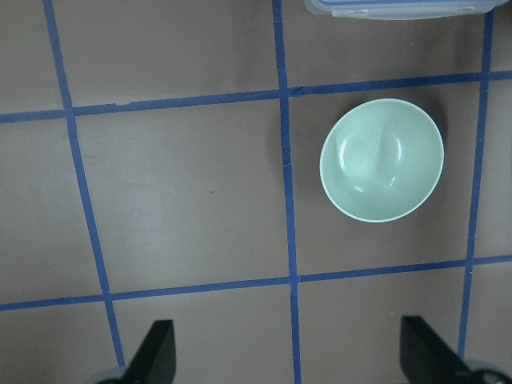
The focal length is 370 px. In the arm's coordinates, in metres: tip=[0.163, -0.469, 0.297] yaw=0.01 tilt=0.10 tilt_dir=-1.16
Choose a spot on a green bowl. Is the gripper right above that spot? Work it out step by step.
Green bowl: pixel (382, 160)
Spot straight below the gripper: (257, 188)
Gap right in the picture ≈ 0.151 m
Gap up in the picture ≈ 0.031 m
Picture right, in the arm's axes = (cos(yaw), sin(yaw)) = (cos(0.01), sin(0.01)) = (1.000, 0.010)
Picture up, in the arm's axes = (-sin(yaw), cos(yaw)) = (-0.010, 1.000)
Move = gap right × picture right + gap up × picture up = 0.151 × (1.000, 0.010) + 0.031 × (-0.010, 1.000) = (0.151, 0.033) m
New position = tip + move = (0.163, -0.469) + (0.151, 0.033) = (0.314, -0.436) m
Distance to move = √(0.151² + 0.033²) = 0.155 m
Lined up (within 0.02 m)? 0.155 ≥ 0.02, so no
